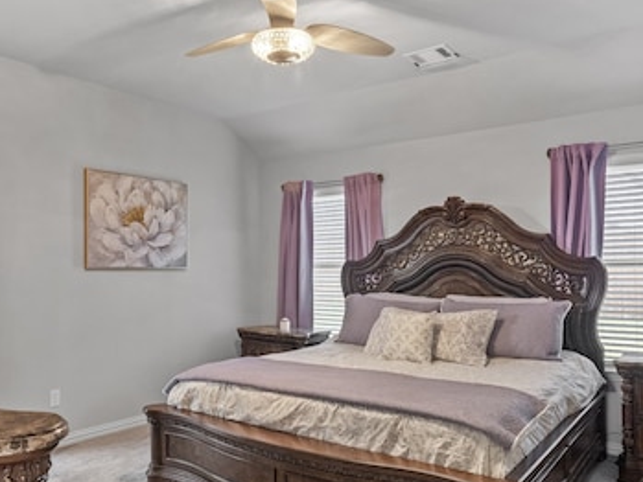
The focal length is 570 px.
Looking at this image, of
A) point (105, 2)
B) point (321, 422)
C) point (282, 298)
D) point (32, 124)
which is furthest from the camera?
point (282, 298)

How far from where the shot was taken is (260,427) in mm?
2811

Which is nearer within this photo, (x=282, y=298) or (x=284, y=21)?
(x=284, y=21)

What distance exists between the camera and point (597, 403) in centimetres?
373

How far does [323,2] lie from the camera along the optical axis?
10.5 feet

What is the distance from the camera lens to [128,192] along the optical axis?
4.58 m

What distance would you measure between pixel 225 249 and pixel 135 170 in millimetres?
1227

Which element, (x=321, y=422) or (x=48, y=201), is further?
(x=48, y=201)

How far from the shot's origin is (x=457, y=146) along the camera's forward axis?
190 inches

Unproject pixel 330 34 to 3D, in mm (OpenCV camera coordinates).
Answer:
(38, -976, 2796)

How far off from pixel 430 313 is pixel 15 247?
9.44ft

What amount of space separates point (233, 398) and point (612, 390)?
2.69m

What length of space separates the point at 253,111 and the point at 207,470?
10.6 feet

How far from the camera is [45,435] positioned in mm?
808

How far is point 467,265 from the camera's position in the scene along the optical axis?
445cm

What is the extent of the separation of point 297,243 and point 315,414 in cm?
293

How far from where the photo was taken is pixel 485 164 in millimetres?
4675

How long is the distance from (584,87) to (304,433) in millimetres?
3024

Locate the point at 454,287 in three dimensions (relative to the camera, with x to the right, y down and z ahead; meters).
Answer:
(1.02, 0.37, 4.46)

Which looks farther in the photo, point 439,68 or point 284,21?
point 439,68

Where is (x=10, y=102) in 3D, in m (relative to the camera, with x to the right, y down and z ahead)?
(-2.13, -0.95, 3.89)

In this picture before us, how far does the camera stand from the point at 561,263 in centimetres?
415

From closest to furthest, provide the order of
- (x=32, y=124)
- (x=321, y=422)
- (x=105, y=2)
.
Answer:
(x=321, y=422) < (x=105, y=2) < (x=32, y=124)
